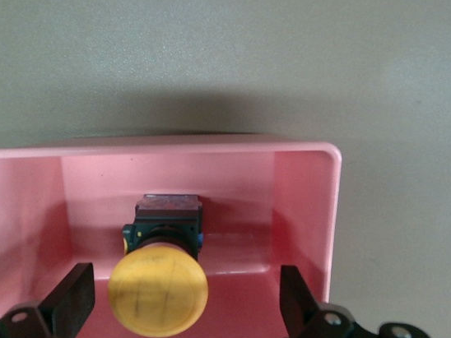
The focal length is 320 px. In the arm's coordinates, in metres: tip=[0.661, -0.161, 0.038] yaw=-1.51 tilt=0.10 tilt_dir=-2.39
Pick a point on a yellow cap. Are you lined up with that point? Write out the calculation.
Yellow cap: pixel (158, 292)
Where the gripper would land: (190, 273)
Offset right in the image: about -0.012 m
Offset up in the image: about 0.019 m, ignoring height (the point only appears below the landing spot because of the viewpoint)
Image right, in the arm's axes = (cos(yaw), sin(yaw)) = (cos(-1.51), sin(-1.51)) = (0.061, -0.998)
Image up, in the arm's axes = (-sin(yaw), cos(yaw)) = (0.998, 0.061)
Move = offset right * image right + offset up * image up = -0.012 * (0.061, -0.998) + 0.019 * (0.998, 0.061) = (0.018, 0.013) m
Target = tip + move = (0.661, -0.161) + (0.018, 0.013) = (0.679, -0.148) m
Length of the move = sqrt(0.018^2 + 0.013^2) = 0.022 m
Lined up (within 0.02 m)? 0.022 >= 0.02, so no
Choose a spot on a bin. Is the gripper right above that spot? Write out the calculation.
Bin: pixel (152, 146)
Where the gripper would land: (190, 273)
Offset right in the image: about -0.014 m
Offset up in the image: about 0.071 m
Image right, in the arm's axes = (cos(yaw), sin(yaw)) = (cos(-1.51), sin(-1.51)) = (0.061, -0.998)
Image up, in the arm's axes = (-sin(yaw), cos(yaw)) = (0.998, 0.061)
Move = offset right * image right + offset up * image up = -0.014 * (0.061, -0.998) + 0.071 * (0.998, 0.061) = (0.070, 0.018) m
Target = tip + move = (0.661, -0.161) + (0.070, 0.018) = (0.731, -0.143) m
Length of the move = sqrt(0.070^2 + 0.018^2) = 0.072 m
Lined up (within 0.02 m)? 0.072 >= 0.02, so no
